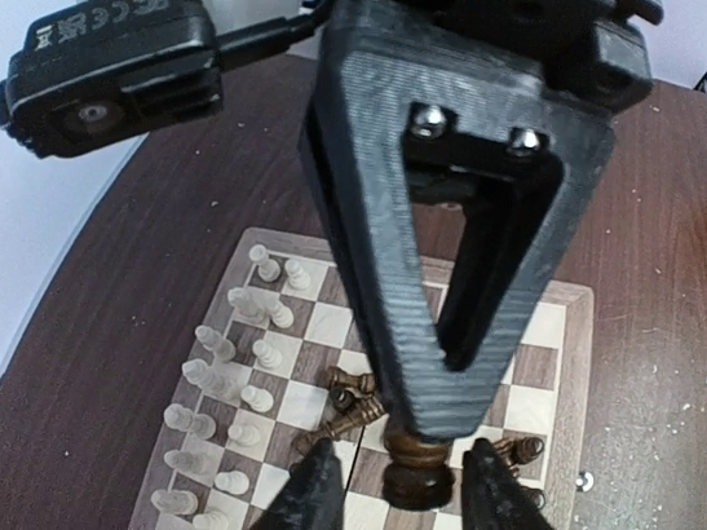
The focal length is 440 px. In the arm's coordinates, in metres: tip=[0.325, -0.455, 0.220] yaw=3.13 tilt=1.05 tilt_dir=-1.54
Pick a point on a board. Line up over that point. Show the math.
Board: at (543, 393)
Where the gripper would land: (403, 458)
Error right in the image ≈ 0.079 m
Error up in the image ≈ 0.058 m
Image right, in the arm's axes = (cos(yaw), sin(yaw)) = (cos(3.13), sin(3.13)) = (-1.000, 0.012)
Image up, in the arm's axes = (-sin(yaw), cos(yaw)) = (-0.012, -1.000)
Move = error right · image right + error up · image up = 0.079 · (-1.000, 0.012) + 0.058 · (-0.012, -1.000) = (-0.080, -0.057) m
Goal = tip + move = (0.325, -0.455) + (-0.080, -0.057) = (0.245, -0.512) m
Length of the move = √((-0.080)² + (-0.057)²) = 0.098 m
Already lined up (within 0.02 m)? 0.098 ≥ 0.02, so no
